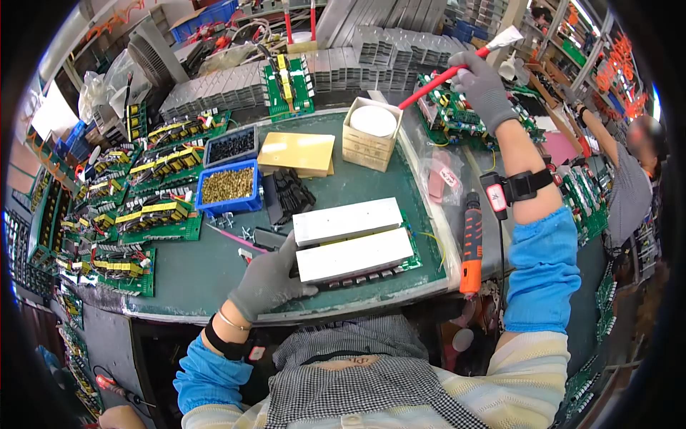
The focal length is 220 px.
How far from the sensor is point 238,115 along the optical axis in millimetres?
590

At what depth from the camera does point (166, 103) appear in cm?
52.5

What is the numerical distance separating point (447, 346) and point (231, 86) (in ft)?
3.842

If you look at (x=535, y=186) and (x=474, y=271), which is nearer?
(x=535, y=186)

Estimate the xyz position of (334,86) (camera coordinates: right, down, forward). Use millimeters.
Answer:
(-22, -387, 603)

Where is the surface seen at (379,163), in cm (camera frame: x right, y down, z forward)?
(8.2, -10.4, 46.2)

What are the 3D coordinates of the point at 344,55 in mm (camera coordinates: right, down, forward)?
(9, -505, 582)

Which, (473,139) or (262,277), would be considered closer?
(262,277)

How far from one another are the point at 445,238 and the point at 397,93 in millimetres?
489

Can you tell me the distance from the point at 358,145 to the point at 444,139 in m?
0.282

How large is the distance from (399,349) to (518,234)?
1.222 feet

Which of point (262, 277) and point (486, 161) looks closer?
point (262, 277)

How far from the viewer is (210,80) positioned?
1.827ft

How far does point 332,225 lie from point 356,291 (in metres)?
0.135

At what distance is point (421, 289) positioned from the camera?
375mm

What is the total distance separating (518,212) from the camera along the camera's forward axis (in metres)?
0.234

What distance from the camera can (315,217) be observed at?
340mm

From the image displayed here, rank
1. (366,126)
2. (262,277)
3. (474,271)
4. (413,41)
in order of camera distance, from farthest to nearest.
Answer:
(413,41), (366,126), (474,271), (262,277)

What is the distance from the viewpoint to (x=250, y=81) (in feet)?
1.739

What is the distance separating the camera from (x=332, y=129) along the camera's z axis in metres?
0.546

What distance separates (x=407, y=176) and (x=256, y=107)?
1.605ft

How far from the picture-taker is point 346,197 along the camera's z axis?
1.491 feet

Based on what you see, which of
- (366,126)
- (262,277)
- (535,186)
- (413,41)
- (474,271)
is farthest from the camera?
(413,41)
